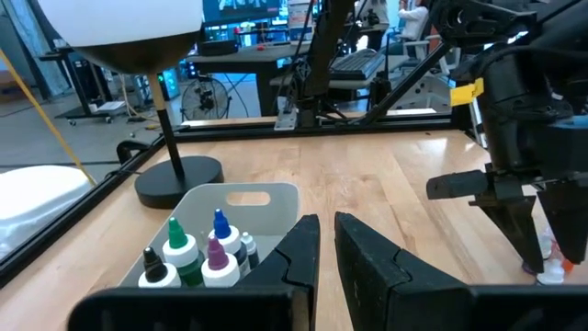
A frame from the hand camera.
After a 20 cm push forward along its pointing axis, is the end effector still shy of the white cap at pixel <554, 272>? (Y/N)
N
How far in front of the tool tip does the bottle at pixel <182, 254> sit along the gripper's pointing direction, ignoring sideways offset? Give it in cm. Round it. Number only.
11
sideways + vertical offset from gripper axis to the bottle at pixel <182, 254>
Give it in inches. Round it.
left by 4, then down by 4
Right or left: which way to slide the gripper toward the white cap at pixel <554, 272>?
right
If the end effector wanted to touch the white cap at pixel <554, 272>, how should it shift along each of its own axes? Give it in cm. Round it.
right by 23, then down by 13, then forward by 13
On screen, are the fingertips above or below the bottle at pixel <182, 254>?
above
